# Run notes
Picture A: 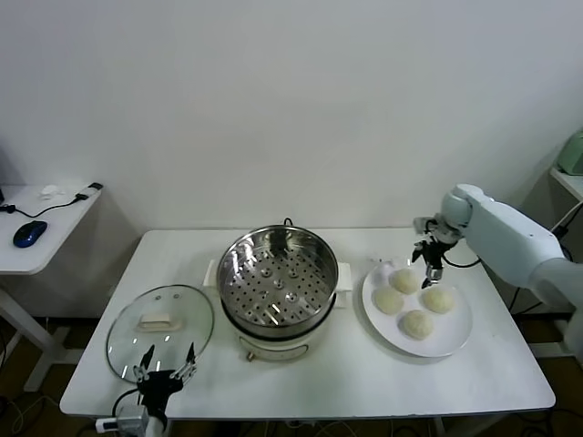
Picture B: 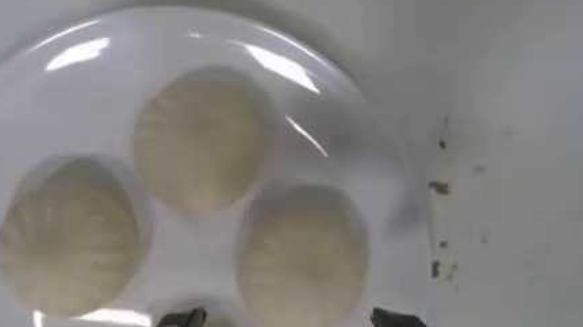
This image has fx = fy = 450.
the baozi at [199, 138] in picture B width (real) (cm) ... 8.7
